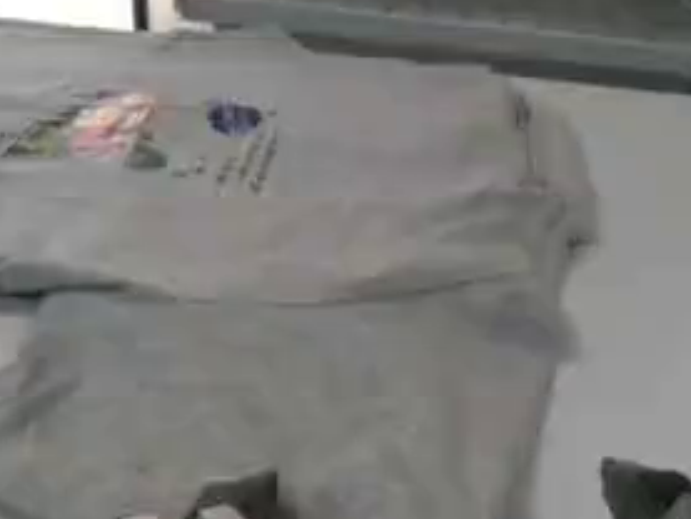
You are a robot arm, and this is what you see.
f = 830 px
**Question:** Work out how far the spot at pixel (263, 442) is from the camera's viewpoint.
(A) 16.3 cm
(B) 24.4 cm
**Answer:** B

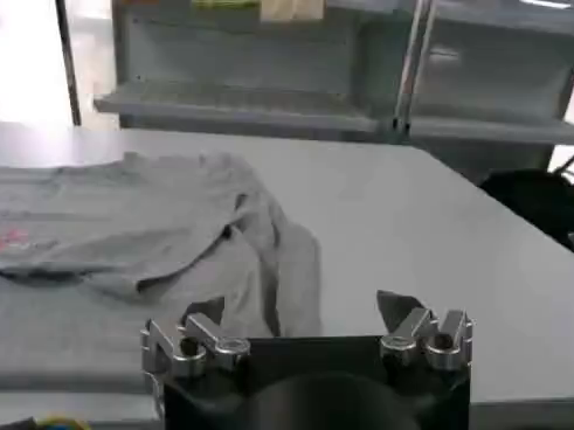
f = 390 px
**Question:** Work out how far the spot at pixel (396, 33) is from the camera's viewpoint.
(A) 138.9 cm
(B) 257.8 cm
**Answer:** A

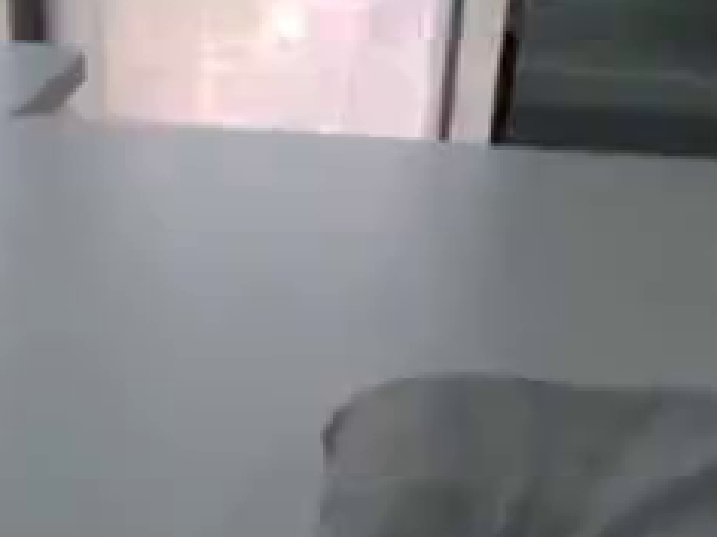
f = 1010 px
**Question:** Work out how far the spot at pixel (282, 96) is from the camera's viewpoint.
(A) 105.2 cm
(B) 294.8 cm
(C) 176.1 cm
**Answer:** C

